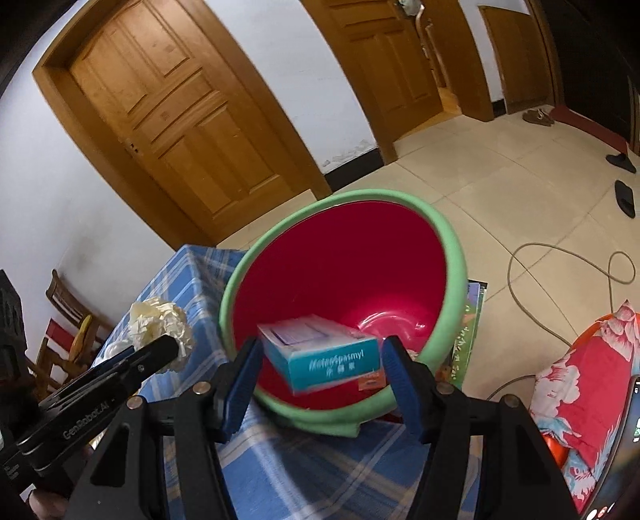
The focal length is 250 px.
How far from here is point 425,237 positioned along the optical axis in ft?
0.732

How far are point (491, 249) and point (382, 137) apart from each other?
0.853m

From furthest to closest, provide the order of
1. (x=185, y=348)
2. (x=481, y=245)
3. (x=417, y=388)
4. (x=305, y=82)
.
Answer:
1. (x=305, y=82)
2. (x=481, y=245)
3. (x=185, y=348)
4. (x=417, y=388)

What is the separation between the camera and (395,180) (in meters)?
1.158

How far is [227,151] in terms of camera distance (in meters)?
1.219

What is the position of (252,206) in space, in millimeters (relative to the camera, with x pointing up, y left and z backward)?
(465, 444, -1500)

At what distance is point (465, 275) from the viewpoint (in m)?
0.151

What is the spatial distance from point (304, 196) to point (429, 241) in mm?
1348

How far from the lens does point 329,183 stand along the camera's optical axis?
4.239 ft

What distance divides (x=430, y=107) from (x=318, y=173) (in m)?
1.128

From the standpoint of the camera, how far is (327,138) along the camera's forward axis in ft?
3.659

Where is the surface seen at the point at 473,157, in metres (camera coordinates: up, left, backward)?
(0.642, -0.812, -1.002)

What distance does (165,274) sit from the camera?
1.239ft

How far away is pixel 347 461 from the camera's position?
0.492ft

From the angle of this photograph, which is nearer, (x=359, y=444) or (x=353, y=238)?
(x=359, y=444)

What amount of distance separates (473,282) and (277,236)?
35.6 centimetres

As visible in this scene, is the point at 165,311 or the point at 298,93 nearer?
the point at 165,311

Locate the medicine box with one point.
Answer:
(320, 358)
